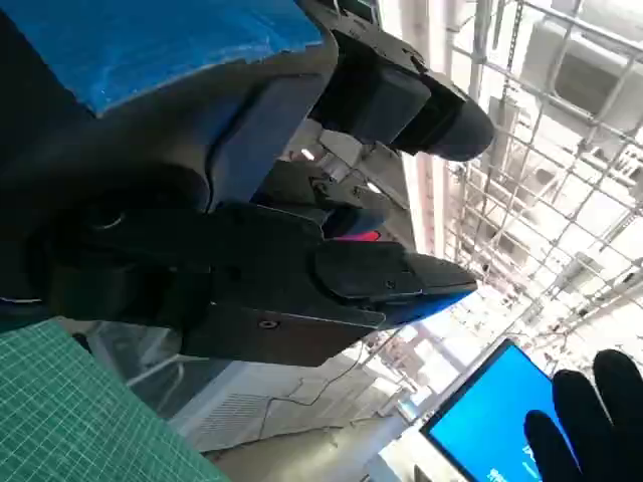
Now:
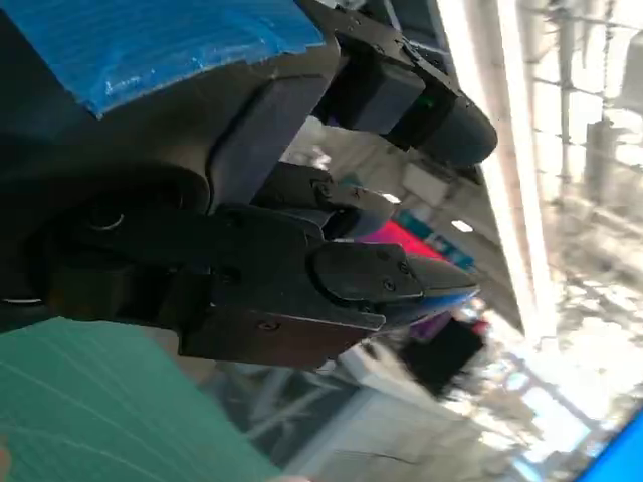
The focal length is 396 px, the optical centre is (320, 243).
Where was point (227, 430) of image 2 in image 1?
[80, 356]
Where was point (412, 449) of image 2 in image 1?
[308, 393]
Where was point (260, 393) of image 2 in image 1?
[152, 338]
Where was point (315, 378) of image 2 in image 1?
hidden
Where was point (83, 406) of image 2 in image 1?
out of view
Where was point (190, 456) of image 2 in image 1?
[17, 380]
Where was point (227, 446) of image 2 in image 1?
[77, 373]
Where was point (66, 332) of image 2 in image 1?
out of view
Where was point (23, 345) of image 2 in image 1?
out of view
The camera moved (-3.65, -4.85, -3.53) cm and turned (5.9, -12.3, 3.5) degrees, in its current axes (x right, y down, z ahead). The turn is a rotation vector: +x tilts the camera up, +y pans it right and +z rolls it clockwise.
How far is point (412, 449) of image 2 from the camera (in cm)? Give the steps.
In image 1: (308, 393)
Lens distortion: small
With the camera's turn undone = (308, 393) rotated by (-5.9, 12.3, -3.5) degrees = (407, 443)
Disparity in y = 443 - 449 = -6 px, too small to triangulate
Depth by eye ≈ 164.6 cm
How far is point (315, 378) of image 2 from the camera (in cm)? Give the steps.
In image 1: hidden, so can't triangulate
Depth by eye ≈ 123.8 cm
